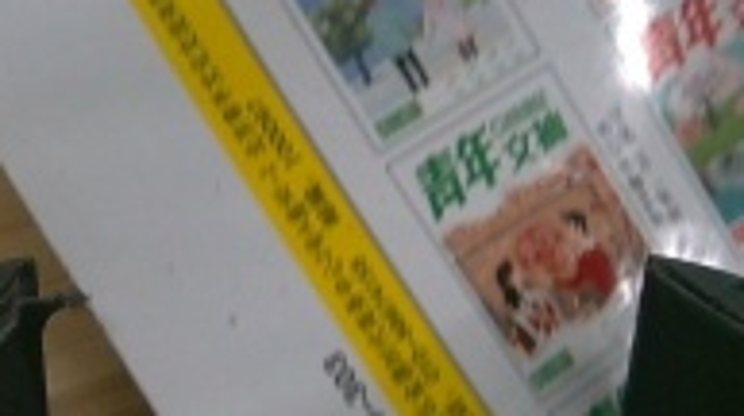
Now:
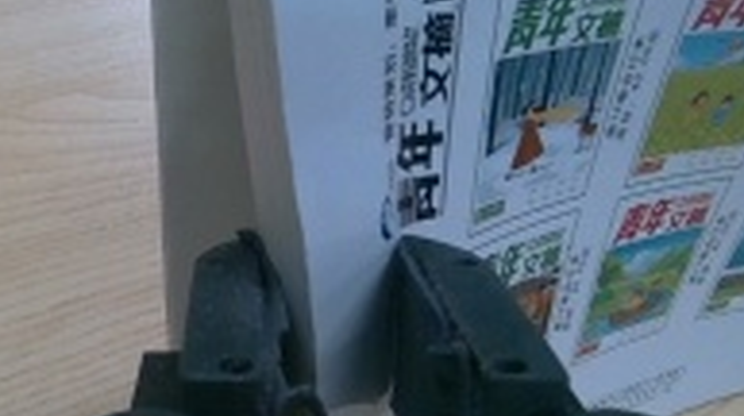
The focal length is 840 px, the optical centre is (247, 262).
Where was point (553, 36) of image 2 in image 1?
moved
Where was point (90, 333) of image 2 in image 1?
hidden
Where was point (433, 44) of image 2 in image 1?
moved
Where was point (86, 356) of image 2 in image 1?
out of view
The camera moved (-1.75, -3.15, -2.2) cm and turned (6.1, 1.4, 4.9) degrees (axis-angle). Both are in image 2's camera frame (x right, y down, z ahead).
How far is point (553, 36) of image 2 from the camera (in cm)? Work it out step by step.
Same point in image 1: it moved, so can't triangulate
Estimated depth ~ 10.3 cm
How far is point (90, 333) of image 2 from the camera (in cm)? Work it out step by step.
Same point in image 1: hidden, so can't triangulate
Estimated depth ~ 17.4 cm
